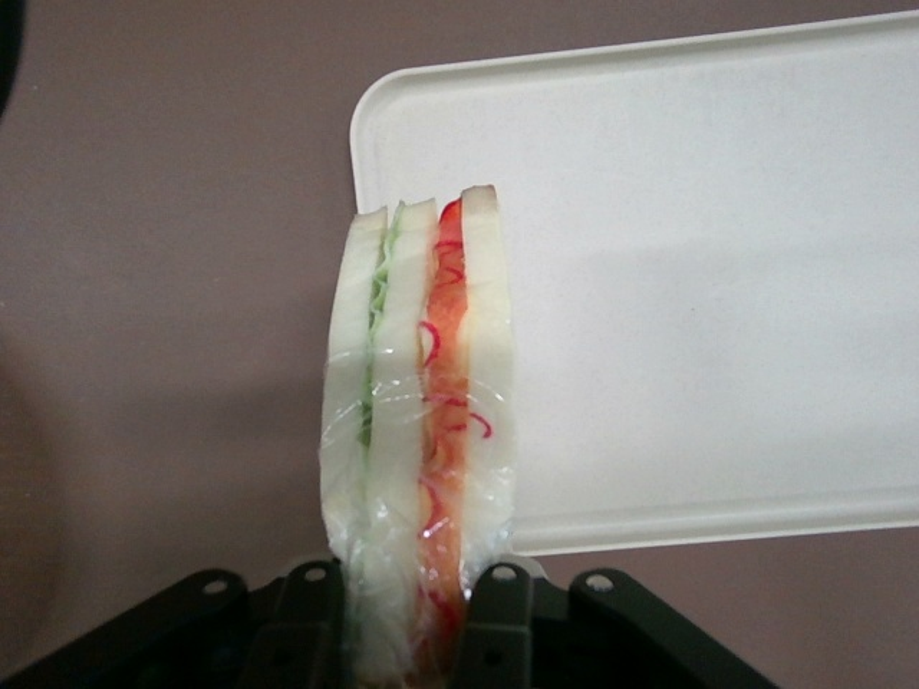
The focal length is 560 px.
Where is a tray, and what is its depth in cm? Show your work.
Pixel: (689, 287)
Edges: (631, 44), (669, 544)
Size in the image = sqrt((669 - 631)^2 + (544 - 44)^2) = 501 px
Actual size: about 27.4 cm
Distance = focal length * actual size / size in the image = 560 * 27.4 / 501 = 30.6 cm
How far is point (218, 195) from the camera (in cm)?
30.7
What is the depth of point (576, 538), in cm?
31.9
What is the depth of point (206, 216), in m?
0.308
